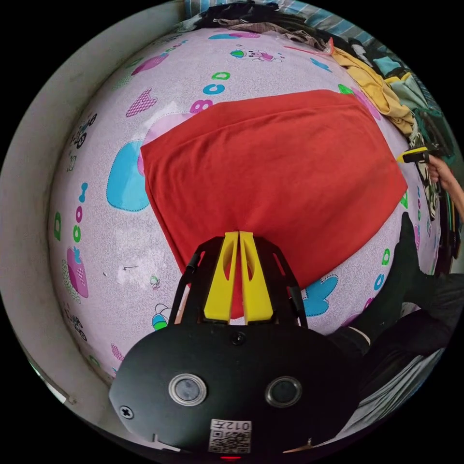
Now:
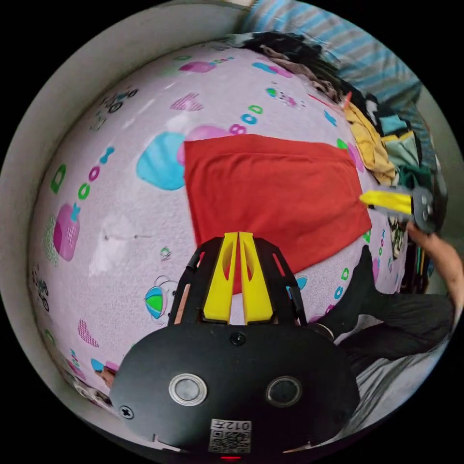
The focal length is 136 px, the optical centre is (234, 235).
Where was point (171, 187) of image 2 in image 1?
[140, 207]
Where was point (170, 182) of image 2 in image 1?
[139, 201]
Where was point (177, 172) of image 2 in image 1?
[142, 186]
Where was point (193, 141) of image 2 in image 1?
[150, 142]
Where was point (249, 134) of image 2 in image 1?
[217, 104]
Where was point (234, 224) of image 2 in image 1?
[219, 232]
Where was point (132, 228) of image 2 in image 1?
[120, 261]
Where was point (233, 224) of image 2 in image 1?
[217, 232]
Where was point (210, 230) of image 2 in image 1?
[189, 246]
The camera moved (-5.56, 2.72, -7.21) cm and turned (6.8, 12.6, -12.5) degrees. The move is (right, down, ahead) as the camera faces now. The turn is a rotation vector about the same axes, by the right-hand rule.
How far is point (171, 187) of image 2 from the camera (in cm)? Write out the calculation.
Same point in image 1: (140, 207)
Lens distortion: too large to triangulate
Depth by eye ≈ 22.1 cm
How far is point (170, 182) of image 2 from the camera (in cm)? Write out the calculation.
Same point in image 1: (139, 201)
Lens distortion: too large to triangulate
Depth by eye ≈ 22.0 cm
